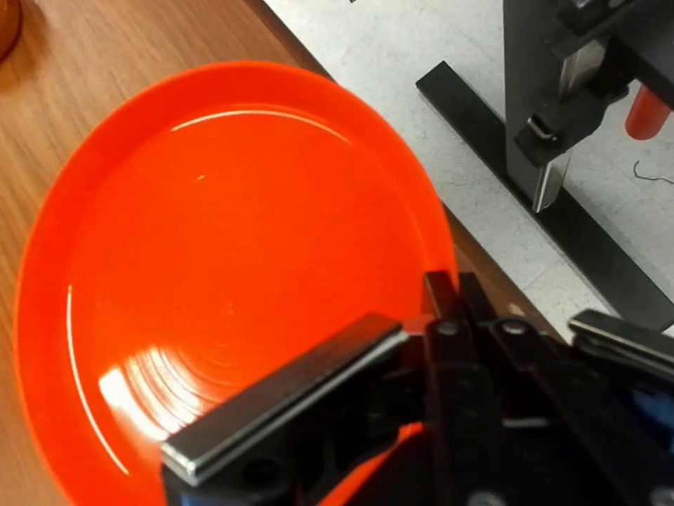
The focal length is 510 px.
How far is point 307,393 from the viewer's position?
10.1 cm

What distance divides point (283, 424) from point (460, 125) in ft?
3.127

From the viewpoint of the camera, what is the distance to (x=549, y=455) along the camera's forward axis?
3.40 inches

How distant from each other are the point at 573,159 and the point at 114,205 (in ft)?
2.974

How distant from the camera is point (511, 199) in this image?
0.948 meters

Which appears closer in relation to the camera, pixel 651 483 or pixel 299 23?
pixel 651 483

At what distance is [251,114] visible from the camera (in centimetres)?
20.6

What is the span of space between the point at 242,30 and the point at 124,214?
10.6 cm

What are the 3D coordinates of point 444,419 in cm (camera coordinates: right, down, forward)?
(1.9, 2.9, 8.8)

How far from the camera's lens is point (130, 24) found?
0.272 m

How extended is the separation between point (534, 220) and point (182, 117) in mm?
824

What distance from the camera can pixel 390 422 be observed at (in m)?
0.122

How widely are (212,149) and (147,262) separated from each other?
52 mm

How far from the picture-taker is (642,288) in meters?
0.842

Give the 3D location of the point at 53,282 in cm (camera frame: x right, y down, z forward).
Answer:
(-11.5, 1.2, 21.6)

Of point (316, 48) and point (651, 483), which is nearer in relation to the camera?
point (651, 483)

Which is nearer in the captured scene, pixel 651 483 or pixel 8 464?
pixel 651 483

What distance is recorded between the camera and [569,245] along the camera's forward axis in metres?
0.892

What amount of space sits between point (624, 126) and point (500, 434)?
101.0cm

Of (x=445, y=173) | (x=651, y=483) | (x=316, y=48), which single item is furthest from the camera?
(x=316, y=48)

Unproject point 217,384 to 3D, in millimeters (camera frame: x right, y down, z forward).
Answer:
(-44, 48, 193)

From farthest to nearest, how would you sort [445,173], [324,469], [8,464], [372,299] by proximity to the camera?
1. [445,173]
2. [8,464]
3. [372,299]
4. [324,469]

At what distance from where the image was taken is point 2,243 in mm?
269
